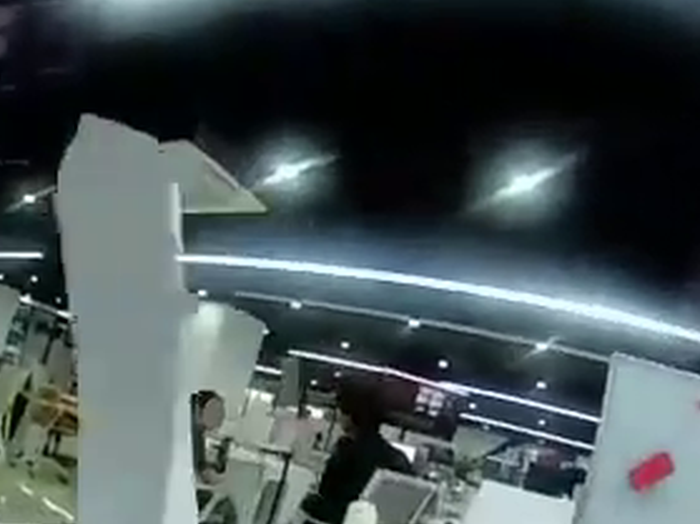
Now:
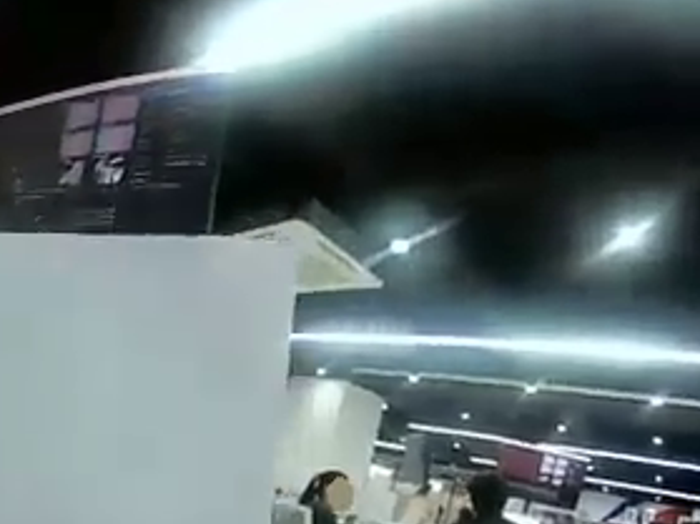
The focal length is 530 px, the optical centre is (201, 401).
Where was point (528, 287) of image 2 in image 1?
[417, 224]
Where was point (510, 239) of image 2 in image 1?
[402, 176]
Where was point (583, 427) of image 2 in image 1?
[464, 365]
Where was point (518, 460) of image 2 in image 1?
[397, 390]
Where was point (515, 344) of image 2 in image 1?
[402, 280]
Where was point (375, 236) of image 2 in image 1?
[264, 162]
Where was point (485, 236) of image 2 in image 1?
[377, 172]
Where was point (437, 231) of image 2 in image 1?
[329, 162]
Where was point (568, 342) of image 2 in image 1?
[454, 281]
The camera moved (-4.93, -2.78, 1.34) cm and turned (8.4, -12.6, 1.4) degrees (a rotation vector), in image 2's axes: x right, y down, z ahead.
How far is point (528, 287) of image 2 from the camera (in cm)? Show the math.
In image 1: (417, 224)
Lens distortion: too large to triangulate
Depth: about 312.6 cm
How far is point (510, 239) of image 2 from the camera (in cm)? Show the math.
In image 1: (402, 176)
Lens distortion: too large to triangulate
Depth: about 275.8 cm
